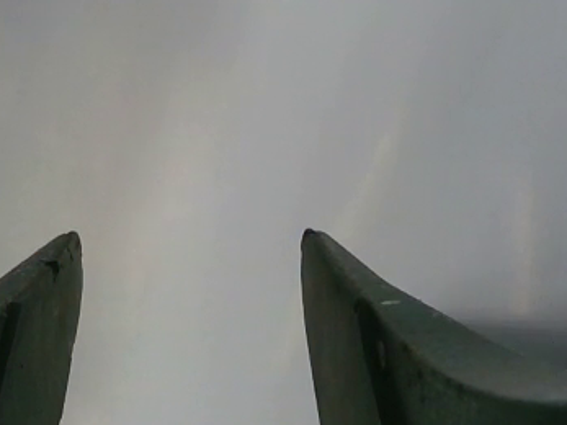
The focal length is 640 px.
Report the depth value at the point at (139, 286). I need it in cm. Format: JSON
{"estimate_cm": 28.8}

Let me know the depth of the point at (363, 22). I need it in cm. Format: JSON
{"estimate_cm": 28.4}

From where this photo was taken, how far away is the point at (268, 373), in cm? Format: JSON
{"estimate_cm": 34.1}

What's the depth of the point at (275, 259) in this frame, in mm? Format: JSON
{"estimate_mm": 313}

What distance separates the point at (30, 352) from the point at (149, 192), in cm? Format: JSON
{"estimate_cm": 17.7}

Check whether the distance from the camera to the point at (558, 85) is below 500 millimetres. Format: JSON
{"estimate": true}

